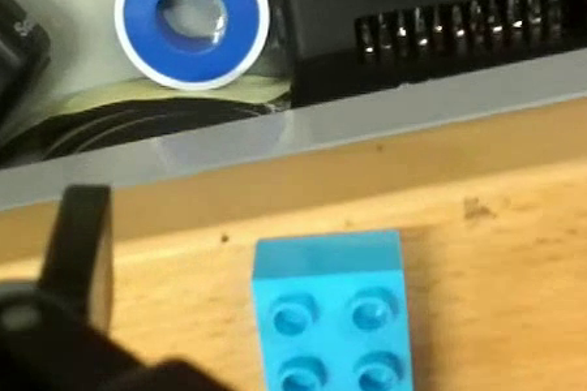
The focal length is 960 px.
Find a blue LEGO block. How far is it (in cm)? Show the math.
Pixel: (337, 338)
Endpoints: (260, 344), (409, 330)
Apparent span = sqrt((409 - 260)^2 + (344 - 330)^2) = 150 px
Real span: about 3.4 cm
Distance from the camera = focal length * real span / apparent span = 960 * 3.4 / 150 = 21.8 cm
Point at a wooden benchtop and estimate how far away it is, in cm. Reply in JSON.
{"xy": [538, 278], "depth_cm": 22.9}
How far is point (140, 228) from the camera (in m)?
0.25
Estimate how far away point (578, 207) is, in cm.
21.9
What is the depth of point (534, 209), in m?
0.22
